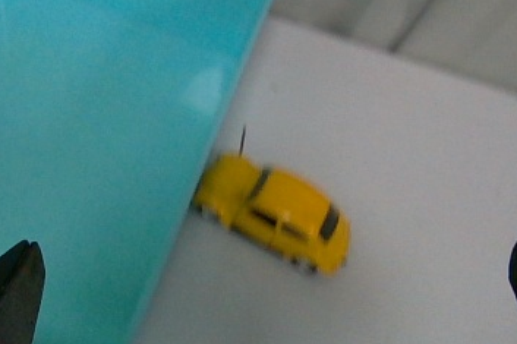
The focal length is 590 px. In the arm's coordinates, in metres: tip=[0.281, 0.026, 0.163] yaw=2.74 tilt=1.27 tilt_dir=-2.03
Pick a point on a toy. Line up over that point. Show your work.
Toy: pixel (276, 215)
Spot straight below the gripper: below the picture
Gap right in the picture ≈ 0.069 m
Gap up in the picture ≈ 0.144 m
Picture right, in the arm's axes = (cos(yaw), sin(yaw)) = (cos(2.74), sin(2.74)) = (-0.920, 0.391)
Picture up, in the arm's axes = (-sin(yaw), cos(yaw)) = (-0.391, -0.920)
Move = gap right × picture right + gap up × picture up = 0.069 × (-0.920, 0.391) + 0.144 × (-0.391, -0.920) = (-0.120, -0.106) m
Goal = tip + move = (0.281, 0.026) + (-0.120, -0.106) = (0.161, -0.080) m
Length of the move = √((-0.120)² + (-0.106)²) = 0.160 m
Lined up before the move (within 0.02 m)? 0.160 ≥ 0.02, so no
